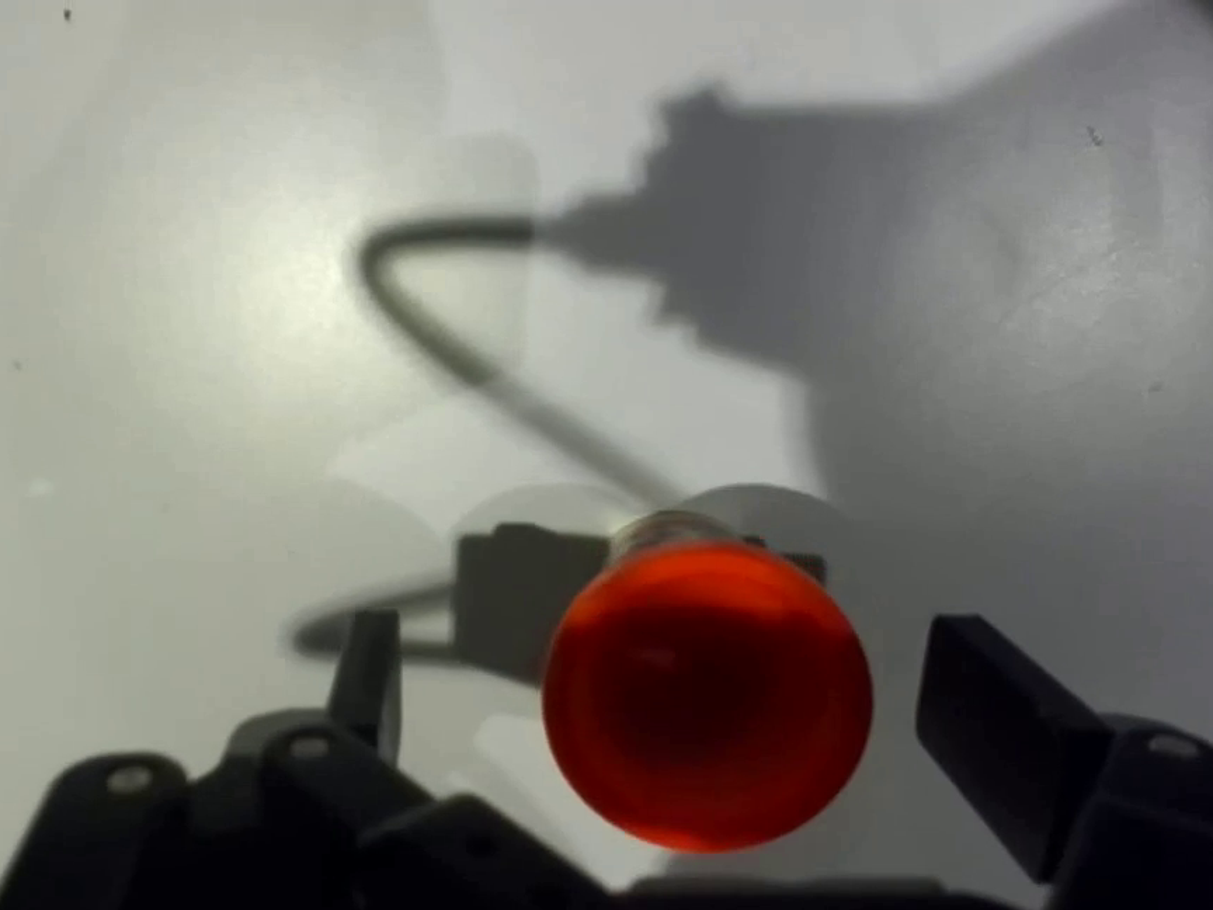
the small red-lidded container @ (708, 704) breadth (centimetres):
5
